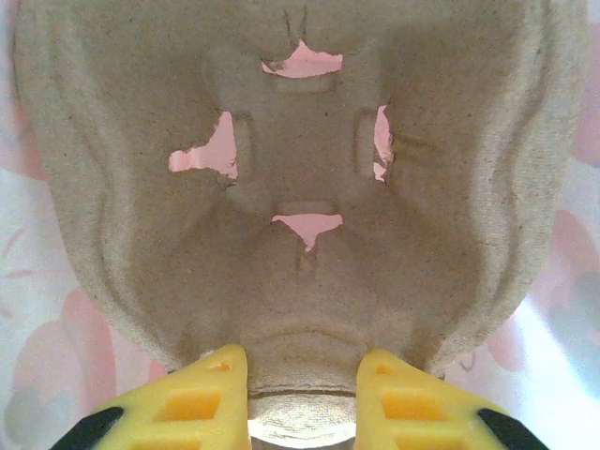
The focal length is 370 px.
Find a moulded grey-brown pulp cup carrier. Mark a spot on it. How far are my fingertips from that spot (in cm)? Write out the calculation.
Where the fingertips would meet: pixel (302, 370), depth ≈ 9.3 cm
Moulded grey-brown pulp cup carrier: pixel (300, 187), depth ≈ 11.8 cm
Forward = object depth − fingertip depth = 11.8 − 9.3 = 2.5 cm
Right of the fingertips ≈ 0.0 cm
Down from the fingertips ≈ -4.9 cm
Total distance = √(forward² + right² + down²) = √(2.5² + 0.0² + (-4.9)²) = 5.5 cm
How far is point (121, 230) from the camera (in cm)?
8.0
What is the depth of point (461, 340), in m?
0.085
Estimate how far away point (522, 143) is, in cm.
7.1
